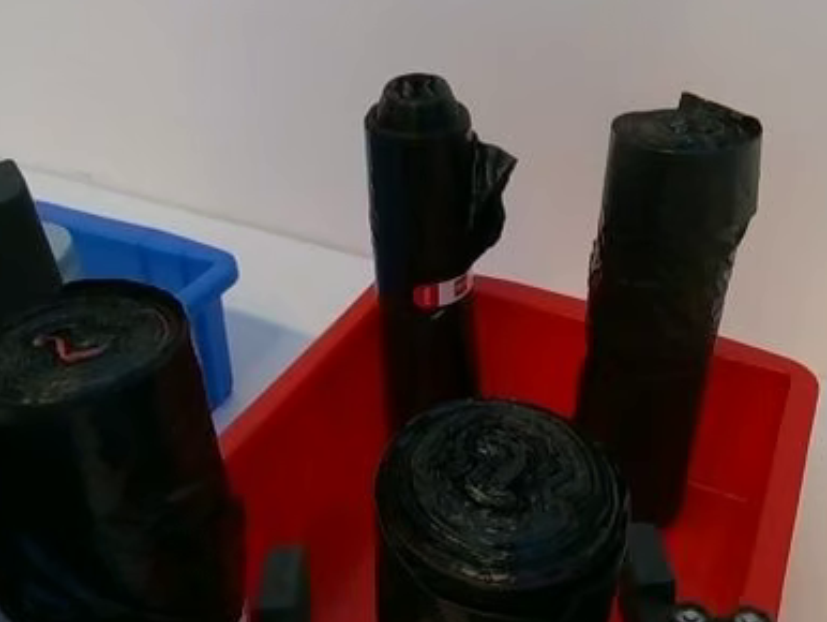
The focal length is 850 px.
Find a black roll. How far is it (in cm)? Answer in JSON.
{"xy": [678, 206], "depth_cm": 25.5}
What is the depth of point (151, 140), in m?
0.54
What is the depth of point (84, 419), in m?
0.16
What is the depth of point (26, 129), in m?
0.59
